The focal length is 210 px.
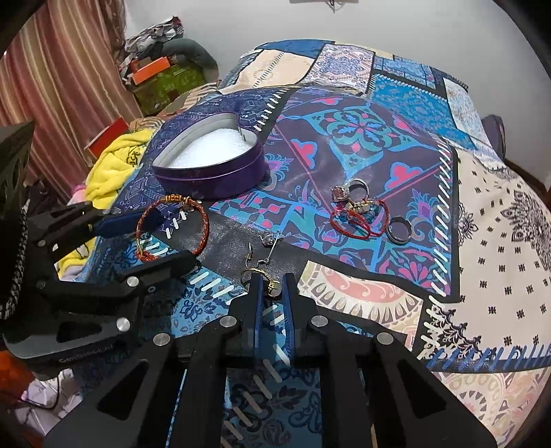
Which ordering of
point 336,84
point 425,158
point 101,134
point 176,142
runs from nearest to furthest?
1. point 425,158
2. point 176,142
3. point 336,84
4. point 101,134

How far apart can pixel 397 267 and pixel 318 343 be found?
0.089 meters

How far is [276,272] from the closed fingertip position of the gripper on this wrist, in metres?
0.010

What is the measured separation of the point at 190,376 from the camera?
5.0cm

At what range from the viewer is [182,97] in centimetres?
96.2

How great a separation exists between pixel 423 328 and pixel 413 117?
0.384 meters

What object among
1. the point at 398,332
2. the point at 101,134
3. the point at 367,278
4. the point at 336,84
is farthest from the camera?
the point at 101,134

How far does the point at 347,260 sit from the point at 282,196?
73 mm

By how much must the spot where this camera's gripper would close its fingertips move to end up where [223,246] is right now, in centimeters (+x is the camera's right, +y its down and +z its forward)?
(-3.3, -2.3, 1.7)

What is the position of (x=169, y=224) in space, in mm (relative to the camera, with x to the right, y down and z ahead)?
(-80, -3, 160)

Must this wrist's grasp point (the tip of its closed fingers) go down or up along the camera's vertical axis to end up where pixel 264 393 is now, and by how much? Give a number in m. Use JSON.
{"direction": "down", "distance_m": 0.044}

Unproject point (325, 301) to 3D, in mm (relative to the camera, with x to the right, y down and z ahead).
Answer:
(33, 43, 116)

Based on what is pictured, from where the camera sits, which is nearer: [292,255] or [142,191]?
[292,255]

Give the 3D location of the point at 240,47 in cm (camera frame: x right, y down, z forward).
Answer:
(-20.9, -132.3, 113.1)

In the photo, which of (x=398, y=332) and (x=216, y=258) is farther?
(x=216, y=258)

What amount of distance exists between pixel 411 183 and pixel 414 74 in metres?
0.551

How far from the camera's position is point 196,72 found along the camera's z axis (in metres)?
1.306

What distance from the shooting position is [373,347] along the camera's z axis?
6.3 centimetres

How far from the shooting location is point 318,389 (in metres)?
0.085

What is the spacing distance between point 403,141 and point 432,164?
36mm

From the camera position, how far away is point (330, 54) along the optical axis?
0.480 meters

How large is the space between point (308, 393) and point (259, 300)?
5.7 cm

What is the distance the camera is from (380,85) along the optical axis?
1.289 feet

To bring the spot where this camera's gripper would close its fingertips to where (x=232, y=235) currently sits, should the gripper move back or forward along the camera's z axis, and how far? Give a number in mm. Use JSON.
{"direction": "forward", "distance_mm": 21}

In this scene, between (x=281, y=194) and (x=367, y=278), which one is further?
(x=281, y=194)

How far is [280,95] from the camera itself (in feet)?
0.774

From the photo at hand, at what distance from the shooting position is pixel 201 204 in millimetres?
172
